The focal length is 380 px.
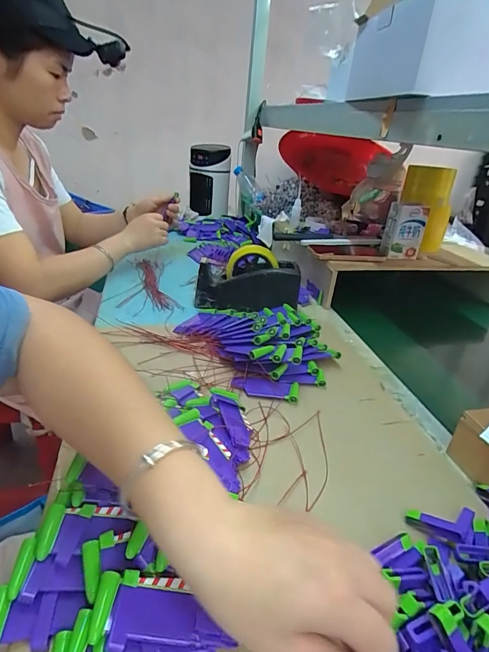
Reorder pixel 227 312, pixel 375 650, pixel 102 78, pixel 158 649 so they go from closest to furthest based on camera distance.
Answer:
1. pixel 375 650
2. pixel 158 649
3. pixel 227 312
4. pixel 102 78

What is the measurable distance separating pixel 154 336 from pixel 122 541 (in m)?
0.331

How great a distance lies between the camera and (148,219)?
2.558ft

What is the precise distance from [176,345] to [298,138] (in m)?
0.929

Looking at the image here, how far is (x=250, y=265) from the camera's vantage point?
2.215ft

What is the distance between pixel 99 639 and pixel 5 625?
71mm

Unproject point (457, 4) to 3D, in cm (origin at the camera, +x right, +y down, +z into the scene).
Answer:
(23.9, -36.1, 42.3)

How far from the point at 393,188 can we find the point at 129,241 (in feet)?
2.065

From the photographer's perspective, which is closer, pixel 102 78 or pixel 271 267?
pixel 271 267

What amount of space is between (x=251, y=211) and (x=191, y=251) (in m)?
0.284

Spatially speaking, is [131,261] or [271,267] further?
[131,261]

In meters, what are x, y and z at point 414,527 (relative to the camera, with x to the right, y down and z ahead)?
(0.151, 0.179, 0.336)

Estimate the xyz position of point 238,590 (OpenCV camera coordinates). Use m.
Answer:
(-0.003, 0.136, 0.194)

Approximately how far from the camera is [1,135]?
683mm

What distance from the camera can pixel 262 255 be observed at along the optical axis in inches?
26.24

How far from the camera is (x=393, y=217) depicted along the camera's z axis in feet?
2.444

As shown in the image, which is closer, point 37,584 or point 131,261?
point 37,584

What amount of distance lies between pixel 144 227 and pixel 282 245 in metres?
0.314

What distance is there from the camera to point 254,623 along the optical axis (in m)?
0.193

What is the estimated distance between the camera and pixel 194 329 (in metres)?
0.601

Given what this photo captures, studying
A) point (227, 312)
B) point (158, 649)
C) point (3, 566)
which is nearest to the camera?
point (158, 649)

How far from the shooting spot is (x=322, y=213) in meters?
1.047

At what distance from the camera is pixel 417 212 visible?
72.5cm
